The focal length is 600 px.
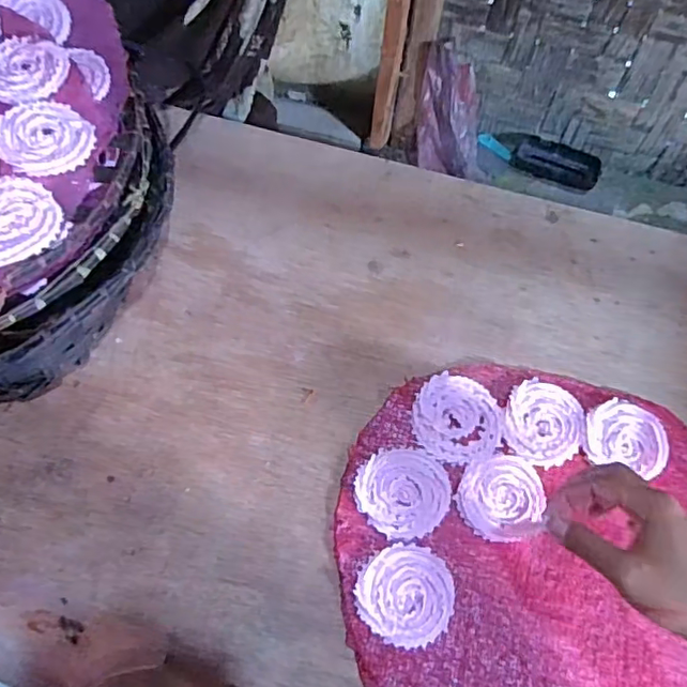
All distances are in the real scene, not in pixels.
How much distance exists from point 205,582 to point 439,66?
592 millimetres

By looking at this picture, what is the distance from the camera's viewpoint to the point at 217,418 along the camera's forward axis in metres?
0.533

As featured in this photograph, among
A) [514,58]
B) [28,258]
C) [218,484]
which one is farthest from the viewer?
[514,58]

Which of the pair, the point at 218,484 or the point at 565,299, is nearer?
the point at 218,484

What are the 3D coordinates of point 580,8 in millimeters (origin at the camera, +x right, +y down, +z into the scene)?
(265, -375, 671)

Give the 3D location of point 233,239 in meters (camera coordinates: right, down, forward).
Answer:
(-0.115, -0.110, 0.630)

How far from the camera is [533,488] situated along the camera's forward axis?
51.4 centimetres

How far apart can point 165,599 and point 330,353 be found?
252 mm

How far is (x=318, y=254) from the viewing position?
2.058 feet

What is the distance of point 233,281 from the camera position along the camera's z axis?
60.6 cm

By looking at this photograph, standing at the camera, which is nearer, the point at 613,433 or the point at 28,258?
the point at 28,258

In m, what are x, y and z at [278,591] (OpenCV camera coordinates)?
(-0.051, 0.196, 0.474)

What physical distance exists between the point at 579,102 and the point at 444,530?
0.575 m

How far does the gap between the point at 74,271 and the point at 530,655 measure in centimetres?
47.0

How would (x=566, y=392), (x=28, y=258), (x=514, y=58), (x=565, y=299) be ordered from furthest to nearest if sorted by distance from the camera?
(x=514, y=58)
(x=565, y=299)
(x=566, y=392)
(x=28, y=258)

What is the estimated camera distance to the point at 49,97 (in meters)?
0.516

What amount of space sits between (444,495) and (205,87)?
503 mm

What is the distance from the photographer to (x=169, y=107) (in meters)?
0.703

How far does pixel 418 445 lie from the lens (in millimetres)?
528

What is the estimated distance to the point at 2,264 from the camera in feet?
1.456

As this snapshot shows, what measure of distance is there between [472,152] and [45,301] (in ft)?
1.862

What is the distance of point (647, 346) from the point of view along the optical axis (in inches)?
23.60

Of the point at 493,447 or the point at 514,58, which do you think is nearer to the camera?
the point at 493,447
